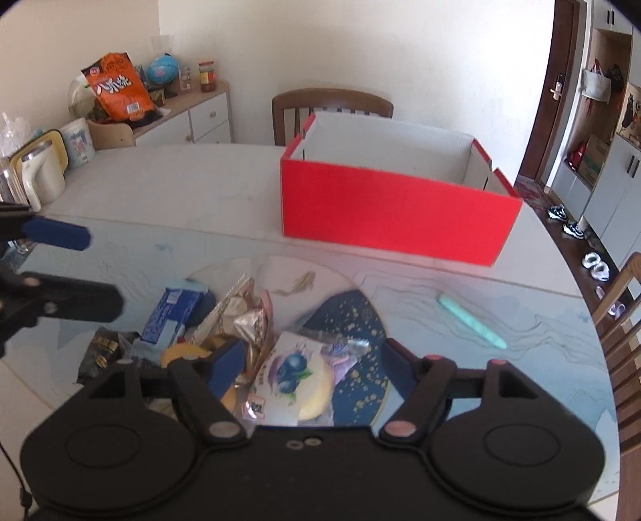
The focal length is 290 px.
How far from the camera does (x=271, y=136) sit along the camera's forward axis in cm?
120.9

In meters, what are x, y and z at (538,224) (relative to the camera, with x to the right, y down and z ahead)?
(0.423, -0.093, 0.438)

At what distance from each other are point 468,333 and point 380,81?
1041mm

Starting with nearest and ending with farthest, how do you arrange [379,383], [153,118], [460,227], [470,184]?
[379,383] → [460,227] → [470,184] → [153,118]

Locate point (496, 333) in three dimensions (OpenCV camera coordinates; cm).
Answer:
(20.0, 6.5, 27.8)

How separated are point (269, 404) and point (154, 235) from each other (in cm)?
30.8

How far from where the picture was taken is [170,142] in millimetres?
822

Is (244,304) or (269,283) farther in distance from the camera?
(269,283)

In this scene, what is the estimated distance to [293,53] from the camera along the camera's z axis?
925 millimetres

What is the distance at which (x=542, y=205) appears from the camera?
2029 millimetres

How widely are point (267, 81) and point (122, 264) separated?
103.8cm

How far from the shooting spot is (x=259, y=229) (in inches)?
15.30

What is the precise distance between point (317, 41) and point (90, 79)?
80.3 centimetres

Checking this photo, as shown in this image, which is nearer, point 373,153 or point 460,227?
point 460,227

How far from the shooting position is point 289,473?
0.145 ft

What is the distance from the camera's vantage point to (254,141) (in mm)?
1243

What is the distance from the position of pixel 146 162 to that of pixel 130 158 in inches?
3.45

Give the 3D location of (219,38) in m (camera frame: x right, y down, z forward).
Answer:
(-0.384, -0.968, 0.904)

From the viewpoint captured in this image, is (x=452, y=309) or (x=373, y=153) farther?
(x=373, y=153)

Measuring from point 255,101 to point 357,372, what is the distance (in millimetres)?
1212

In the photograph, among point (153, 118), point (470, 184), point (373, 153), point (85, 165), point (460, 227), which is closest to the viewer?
point (460, 227)

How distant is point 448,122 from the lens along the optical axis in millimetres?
986

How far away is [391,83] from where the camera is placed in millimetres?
943
